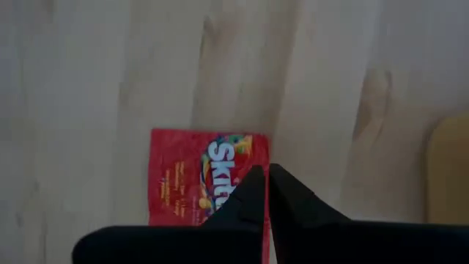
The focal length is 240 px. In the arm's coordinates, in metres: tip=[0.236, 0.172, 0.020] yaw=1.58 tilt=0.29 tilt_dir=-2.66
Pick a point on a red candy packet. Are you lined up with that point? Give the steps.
Red candy packet: pixel (202, 161)
Where the gripper would land: (262, 161)
Offset right in the picture ≈ -0.032 m
Offset up in the picture ≈ 0.001 m
Picture right, in the arm's axes = (cos(yaw), sin(yaw)) = (cos(1.58), sin(1.58)) = (-0.009, 1.000)
Picture up, in the arm's axes = (-sin(yaw), cos(yaw)) = (-1.000, -0.009)
Move = offset right · picture right + offset up · picture up = -0.032 · (-0.009, 1.000) + 0.001 · (-1.000, -0.009) = (-0.001, -0.032) m
New position = tip + move = (0.236, 0.172) + (-0.001, -0.032) = (0.235, 0.140) m
Distance to move = √((-0.001)² + (-0.032)²) = 0.032 m
Lined up (within 0.02 m)? 0.032 ≥ 0.02, so no
